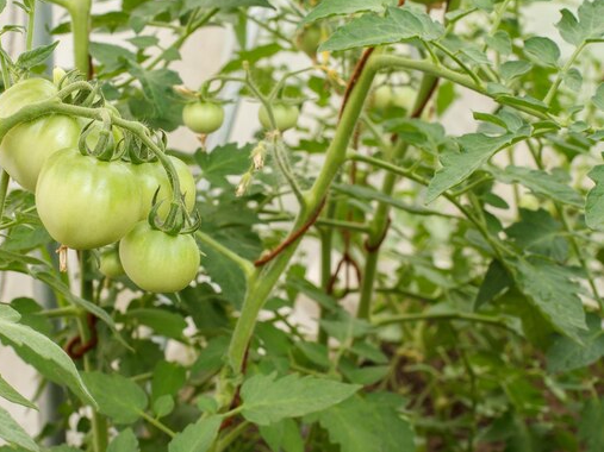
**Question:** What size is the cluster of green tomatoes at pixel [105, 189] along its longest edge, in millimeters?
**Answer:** approximately 162 mm

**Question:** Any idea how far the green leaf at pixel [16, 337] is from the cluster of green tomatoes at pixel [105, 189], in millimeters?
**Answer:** approximately 107 mm

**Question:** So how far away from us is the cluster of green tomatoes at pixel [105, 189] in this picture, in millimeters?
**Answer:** approximately 774 mm

